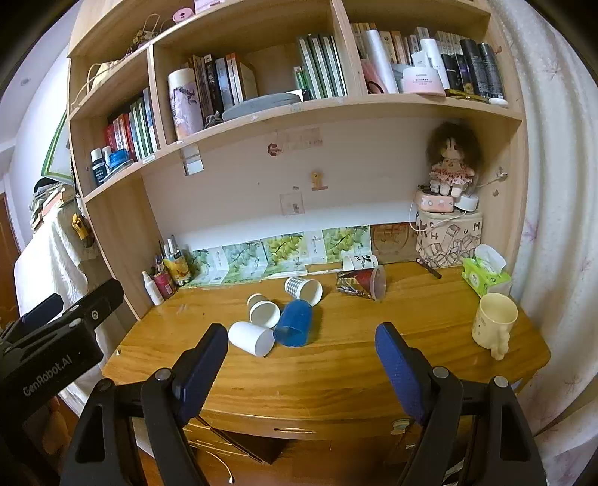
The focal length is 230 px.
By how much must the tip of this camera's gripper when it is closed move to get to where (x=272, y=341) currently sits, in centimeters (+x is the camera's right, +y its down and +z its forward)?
(-6.5, 12.7, 34.3)

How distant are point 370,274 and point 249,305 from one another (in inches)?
11.74

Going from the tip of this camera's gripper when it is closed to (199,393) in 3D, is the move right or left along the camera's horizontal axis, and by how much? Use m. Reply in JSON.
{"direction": "left", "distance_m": 0.042}

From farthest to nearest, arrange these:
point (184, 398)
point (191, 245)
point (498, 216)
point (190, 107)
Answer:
point (191, 245), point (498, 216), point (190, 107), point (184, 398)

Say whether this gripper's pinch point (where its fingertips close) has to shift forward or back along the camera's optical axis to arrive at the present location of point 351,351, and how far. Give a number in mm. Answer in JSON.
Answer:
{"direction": "forward", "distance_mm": 296}

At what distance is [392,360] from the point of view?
0.303ft

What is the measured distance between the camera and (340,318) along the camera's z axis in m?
0.517

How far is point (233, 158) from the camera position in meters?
0.641

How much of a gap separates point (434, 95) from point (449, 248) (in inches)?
16.92

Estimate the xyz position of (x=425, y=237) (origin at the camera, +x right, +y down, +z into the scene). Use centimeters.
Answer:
(35.5, -7.9, 60.0)

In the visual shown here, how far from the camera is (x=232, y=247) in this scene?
796 mm

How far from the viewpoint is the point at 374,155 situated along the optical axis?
59.9cm

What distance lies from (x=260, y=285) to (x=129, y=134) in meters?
0.651

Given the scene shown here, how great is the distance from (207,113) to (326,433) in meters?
0.727

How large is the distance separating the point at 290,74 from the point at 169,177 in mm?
529

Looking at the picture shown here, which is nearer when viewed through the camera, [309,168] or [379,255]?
[309,168]

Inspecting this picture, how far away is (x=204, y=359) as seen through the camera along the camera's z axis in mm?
84

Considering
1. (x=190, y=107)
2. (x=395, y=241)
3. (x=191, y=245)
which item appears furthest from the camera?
(x=191, y=245)

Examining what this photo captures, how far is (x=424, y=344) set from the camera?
39.3 centimetres

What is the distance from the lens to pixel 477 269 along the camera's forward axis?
45.4cm

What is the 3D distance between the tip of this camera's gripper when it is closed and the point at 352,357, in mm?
332

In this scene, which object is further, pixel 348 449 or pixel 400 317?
pixel 348 449

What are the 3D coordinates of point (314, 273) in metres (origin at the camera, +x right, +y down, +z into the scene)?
(0.035, 0.027, 0.714)

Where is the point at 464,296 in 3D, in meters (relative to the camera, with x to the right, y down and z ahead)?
(0.405, 0.081, 0.473)

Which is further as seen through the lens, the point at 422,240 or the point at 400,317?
the point at 422,240

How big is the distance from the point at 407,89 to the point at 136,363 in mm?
876

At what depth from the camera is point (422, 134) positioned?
54.1 cm
